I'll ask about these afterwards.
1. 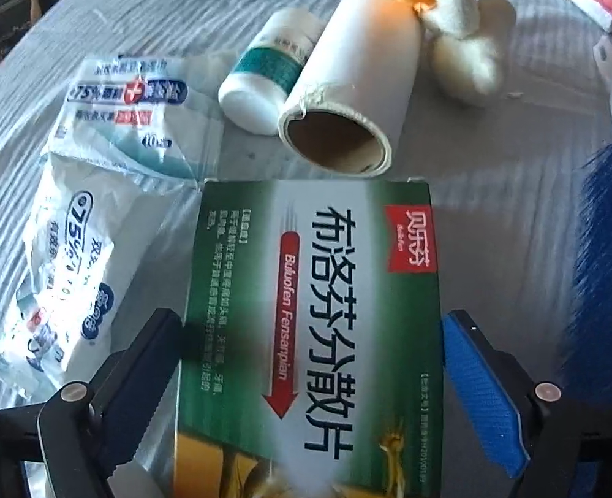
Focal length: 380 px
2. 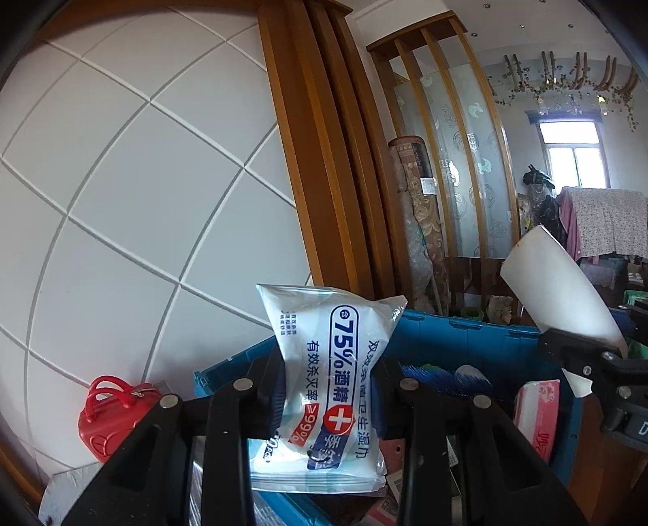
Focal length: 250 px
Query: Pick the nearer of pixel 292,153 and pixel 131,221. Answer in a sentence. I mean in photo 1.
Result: Pixel 131,221 is nearer the lens.
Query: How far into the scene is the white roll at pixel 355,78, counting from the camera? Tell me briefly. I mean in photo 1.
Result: Close to 120 millimetres.
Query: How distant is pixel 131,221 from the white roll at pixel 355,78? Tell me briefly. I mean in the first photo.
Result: Around 94 millimetres, point to point.
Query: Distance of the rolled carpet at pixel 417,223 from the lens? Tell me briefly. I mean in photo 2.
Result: Approximately 1172 millimetres.
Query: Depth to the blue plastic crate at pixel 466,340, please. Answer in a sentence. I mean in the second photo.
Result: It's 383 millimetres away.
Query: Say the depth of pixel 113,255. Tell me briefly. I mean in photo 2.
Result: 496 millimetres.
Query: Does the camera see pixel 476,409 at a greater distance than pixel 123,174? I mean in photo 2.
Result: no
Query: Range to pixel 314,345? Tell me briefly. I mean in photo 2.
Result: Looks like 96 millimetres.
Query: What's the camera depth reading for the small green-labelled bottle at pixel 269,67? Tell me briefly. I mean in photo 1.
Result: 139 millimetres or so.
